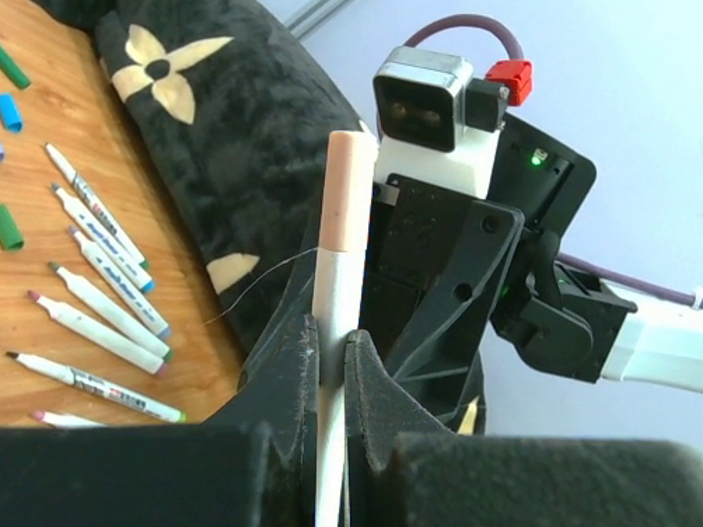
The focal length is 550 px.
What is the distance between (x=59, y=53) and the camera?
55.9 cm

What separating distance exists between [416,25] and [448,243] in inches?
27.08

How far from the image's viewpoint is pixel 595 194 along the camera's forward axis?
2.496 ft

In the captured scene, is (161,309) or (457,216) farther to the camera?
(161,309)

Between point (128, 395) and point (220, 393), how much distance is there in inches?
4.71

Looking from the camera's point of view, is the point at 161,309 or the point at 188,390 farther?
the point at 161,309

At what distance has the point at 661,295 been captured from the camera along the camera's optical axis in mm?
390

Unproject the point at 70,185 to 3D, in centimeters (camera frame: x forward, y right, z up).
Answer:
(44.7, -23.4, 6.5)

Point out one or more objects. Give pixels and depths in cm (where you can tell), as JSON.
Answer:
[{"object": "black cushion", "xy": [202, 98], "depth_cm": 55.9}, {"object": "white pen", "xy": [329, 421]}]

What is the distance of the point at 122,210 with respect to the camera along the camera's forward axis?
49.6 cm

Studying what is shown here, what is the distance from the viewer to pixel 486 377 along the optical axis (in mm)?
789

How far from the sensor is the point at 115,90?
2.063ft

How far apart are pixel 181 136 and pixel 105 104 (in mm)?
108

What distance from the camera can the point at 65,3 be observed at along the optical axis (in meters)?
0.594

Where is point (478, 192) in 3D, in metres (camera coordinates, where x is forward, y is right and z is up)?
(0.277, 0.063, 0.035)

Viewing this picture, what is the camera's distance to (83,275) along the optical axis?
396 mm

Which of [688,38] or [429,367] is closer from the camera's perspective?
[429,367]

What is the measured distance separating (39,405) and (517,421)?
64.2 centimetres
